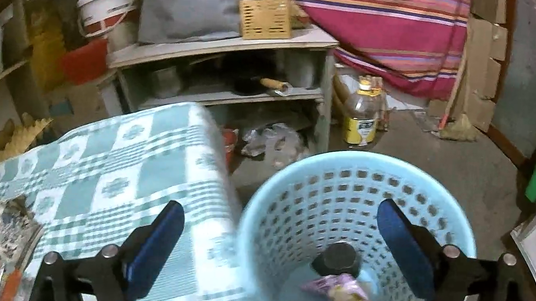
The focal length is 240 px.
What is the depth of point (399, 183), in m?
0.288
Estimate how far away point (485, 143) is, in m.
1.076
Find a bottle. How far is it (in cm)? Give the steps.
Position in the image: (362, 108)
Opposite edges: (353, 145), (368, 79)
Size in pixels = √((368 - 353)² + (145 - 79)²) = 68 px
True size ≈ 30.2 cm
Depth = focal length × true size / size in pixels = 240 × 30.2 / 68 = 106.6 cm
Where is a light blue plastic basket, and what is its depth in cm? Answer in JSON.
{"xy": [325, 198], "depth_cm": 32.8}
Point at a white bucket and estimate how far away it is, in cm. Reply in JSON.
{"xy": [107, 3], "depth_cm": 68.7}
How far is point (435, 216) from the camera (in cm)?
24.2
